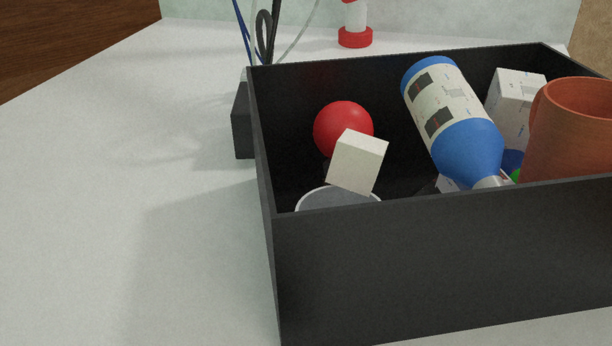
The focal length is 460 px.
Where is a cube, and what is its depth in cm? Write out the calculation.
Pixel: (356, 162)
Opposite edges: (346, 189), (365, 134)
Size in the image = √((365 - 346)² + (189 - 134)²) = 58 px
Actual size ≈ 5.8 cm
Distance from the camera = focal length × actual size / size in the image = 460 × 5.8 / 58 = 46.0 cm
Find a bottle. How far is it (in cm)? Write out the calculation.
Pixel: (453, 123)
Opposite edges: (424, 141), (485, 111)
Size in the image = √((485 - 424)² + (141 - 111)²) = 68 px
Actual size ≈ 6.6 cm
Distance from the camera = focal length × actual size / size in the image = 460 × 6.6 / 68 = 44.6 cm
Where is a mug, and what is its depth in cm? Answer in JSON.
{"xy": [569, 131], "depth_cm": 40.4}
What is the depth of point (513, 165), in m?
0.543
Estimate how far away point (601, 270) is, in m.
0.430
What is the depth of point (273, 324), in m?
0.458
